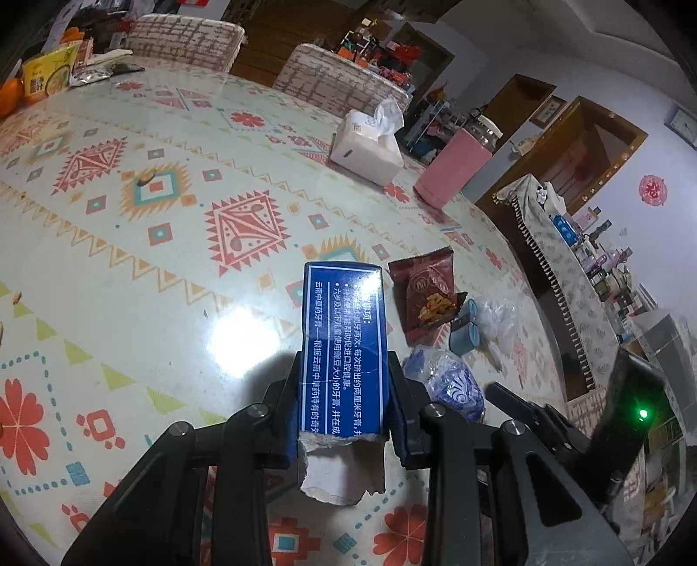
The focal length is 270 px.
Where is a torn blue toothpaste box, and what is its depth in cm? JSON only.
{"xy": [344, 380], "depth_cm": 8.8}
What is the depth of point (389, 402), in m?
0.09
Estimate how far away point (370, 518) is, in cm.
12.0
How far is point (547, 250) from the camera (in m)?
1.14
